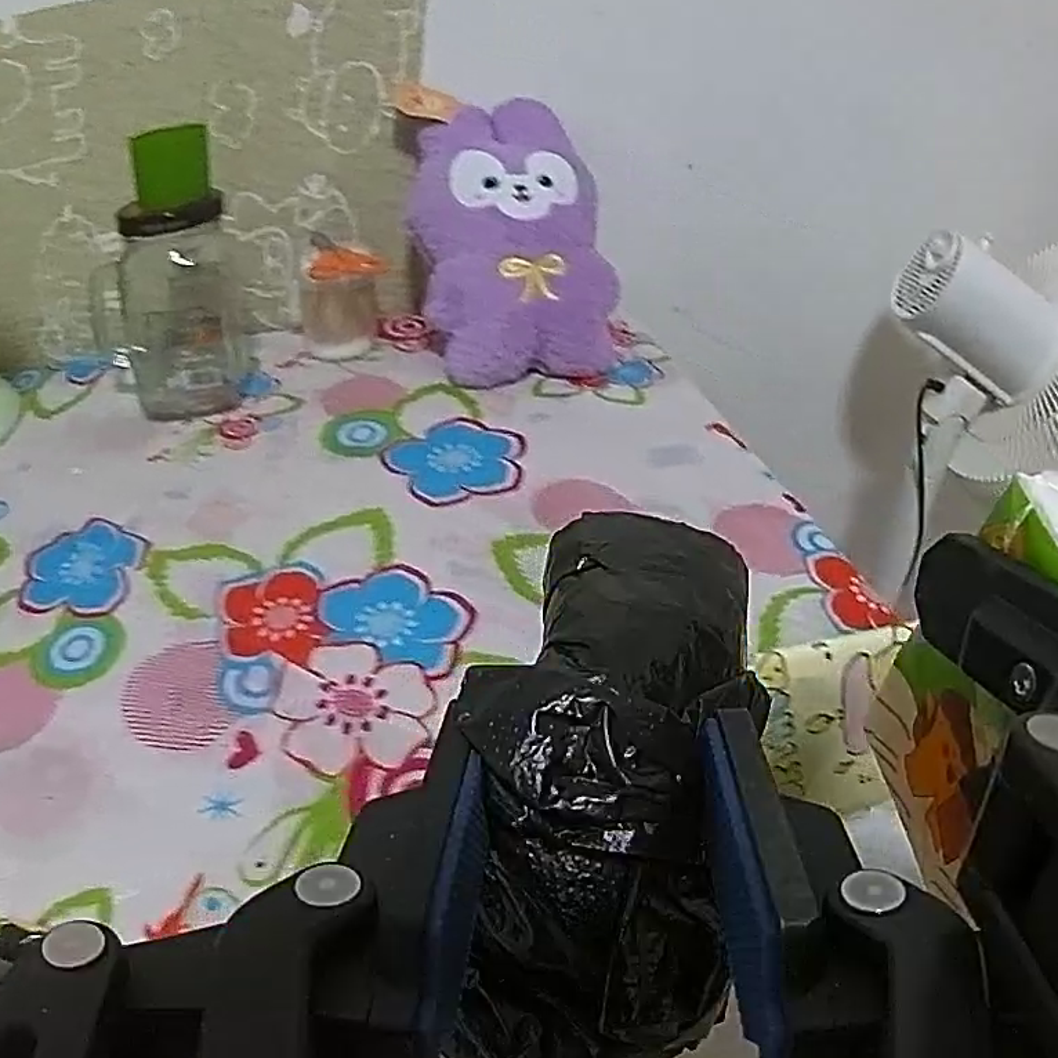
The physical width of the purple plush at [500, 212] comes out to 11.8 cm.
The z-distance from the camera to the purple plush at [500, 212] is 55.5 cm.
